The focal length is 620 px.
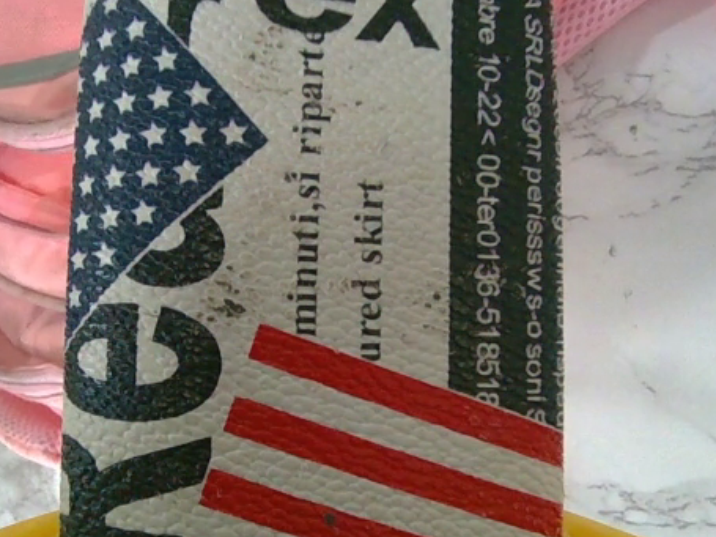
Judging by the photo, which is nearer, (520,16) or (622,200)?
(520,16)

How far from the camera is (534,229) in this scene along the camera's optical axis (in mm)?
69

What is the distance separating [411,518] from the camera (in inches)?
2.49

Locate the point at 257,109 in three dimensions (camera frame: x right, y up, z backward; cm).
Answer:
(-1.1, 1.7, -6.7)

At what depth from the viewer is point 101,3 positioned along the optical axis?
0.069 m

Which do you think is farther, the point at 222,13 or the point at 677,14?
the point at 677,14

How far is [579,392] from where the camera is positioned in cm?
21.3

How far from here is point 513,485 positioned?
6.5 centimetres

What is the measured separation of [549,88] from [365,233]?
0.027 metres

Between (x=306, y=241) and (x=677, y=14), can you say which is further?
(x=677, y=14)

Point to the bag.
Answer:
(8, 299)

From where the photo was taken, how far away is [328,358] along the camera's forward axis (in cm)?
6.4

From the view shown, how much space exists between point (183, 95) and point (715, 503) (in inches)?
7.79

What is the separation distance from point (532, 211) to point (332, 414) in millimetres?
31

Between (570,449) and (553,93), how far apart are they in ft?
0.552

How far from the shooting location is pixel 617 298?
0.211m

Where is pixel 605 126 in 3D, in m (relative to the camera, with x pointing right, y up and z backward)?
(0.084, 0.048, -0.221)

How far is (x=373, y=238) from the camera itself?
0.066 metres
